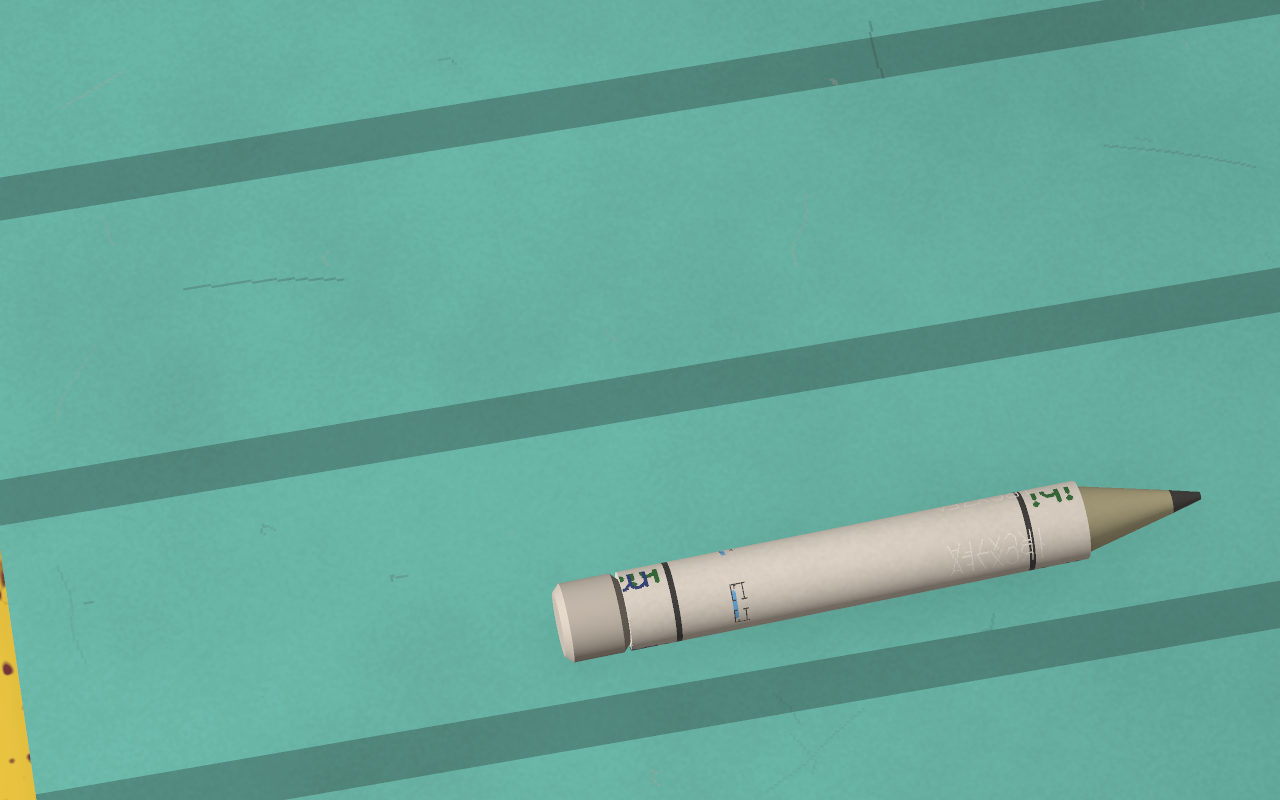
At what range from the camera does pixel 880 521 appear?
0.660m

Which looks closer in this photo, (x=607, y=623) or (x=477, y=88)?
(x=607, y=623)

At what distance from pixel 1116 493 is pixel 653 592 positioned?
6.5 centimetres

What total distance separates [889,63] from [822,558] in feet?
0.274

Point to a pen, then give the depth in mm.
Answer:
(849, 566), 656 mm

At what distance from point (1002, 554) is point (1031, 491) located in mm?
10

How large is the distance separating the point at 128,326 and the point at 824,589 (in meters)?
0.106

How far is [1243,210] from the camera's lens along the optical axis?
2.266 ft

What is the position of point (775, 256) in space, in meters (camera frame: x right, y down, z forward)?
(0.019, -0.020, 0.687)

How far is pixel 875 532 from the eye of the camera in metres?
0.658

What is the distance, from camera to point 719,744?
657mm

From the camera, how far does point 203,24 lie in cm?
70.1

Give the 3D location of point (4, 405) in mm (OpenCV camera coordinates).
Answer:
(-89, 1, 676)

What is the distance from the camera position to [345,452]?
674 millimetres

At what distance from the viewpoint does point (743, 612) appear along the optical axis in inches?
25.81

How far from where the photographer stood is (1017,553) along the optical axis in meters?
0.659
